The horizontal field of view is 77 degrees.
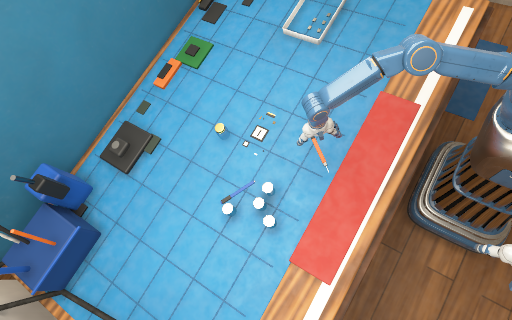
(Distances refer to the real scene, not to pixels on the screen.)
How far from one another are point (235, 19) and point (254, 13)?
104 millimetres

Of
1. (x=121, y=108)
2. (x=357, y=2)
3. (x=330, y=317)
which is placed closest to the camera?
(x=330, y=317)

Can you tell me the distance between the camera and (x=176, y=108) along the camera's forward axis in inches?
62.12

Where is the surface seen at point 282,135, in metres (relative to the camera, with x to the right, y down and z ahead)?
(0.115, -0.106, 1.400)

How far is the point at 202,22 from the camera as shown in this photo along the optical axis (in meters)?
1.738

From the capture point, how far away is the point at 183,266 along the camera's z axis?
4.258ft

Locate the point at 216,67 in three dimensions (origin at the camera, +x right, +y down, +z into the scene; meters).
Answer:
(-0.197, -0.461, 1.610)

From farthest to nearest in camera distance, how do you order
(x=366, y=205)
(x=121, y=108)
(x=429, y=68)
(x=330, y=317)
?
1. (x=121, y=108)
2. (x=366, y=205)
3. (x=330, y=317)
4. (x=429, y=68)

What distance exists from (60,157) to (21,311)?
2.413 feet

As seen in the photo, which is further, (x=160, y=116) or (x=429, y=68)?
(x=160, y=116)

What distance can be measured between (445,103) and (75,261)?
1688mm

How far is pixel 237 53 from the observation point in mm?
1611

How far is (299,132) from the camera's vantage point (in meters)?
1.387

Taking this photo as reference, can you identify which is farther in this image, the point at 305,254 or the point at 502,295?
the point at 502,295

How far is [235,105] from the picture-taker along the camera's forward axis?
1.508 m

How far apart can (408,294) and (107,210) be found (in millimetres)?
1621

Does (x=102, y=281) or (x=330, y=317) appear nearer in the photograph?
(x=330, y=317)

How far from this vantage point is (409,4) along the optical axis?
58.52 inches

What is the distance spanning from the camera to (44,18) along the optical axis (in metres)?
1.198

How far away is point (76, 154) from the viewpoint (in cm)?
157.2

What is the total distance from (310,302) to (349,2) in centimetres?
136.3

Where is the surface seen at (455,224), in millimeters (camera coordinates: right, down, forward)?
(1014, 328, 1641)

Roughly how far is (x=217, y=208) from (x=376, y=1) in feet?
3.997
